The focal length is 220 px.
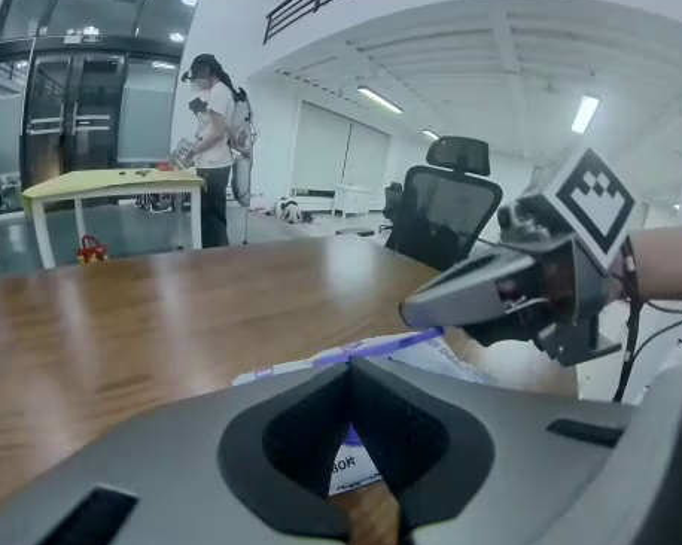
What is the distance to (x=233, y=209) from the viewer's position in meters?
3.794

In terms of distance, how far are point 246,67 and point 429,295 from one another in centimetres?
465.0

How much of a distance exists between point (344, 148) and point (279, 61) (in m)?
2.915

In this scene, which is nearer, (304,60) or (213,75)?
(213,75)

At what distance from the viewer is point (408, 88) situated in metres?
2.991

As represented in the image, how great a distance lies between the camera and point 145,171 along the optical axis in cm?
122.8

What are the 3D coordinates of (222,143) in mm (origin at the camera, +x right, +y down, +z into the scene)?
(-789, -833, 1245)

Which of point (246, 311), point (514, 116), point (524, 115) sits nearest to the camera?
point (246, 311)

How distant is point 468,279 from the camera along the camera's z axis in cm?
14.2

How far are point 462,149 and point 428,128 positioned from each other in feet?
16.050

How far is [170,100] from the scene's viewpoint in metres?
2.528

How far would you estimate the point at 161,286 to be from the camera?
10.92 inches

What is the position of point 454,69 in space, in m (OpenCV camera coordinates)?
(1.477, -2.623, 2.039)

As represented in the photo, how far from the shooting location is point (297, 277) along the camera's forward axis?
0.377 metres

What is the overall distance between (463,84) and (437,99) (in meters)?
0.854

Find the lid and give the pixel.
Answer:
(381, 347)

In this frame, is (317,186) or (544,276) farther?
(317,186)

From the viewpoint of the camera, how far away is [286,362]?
0.219 metres
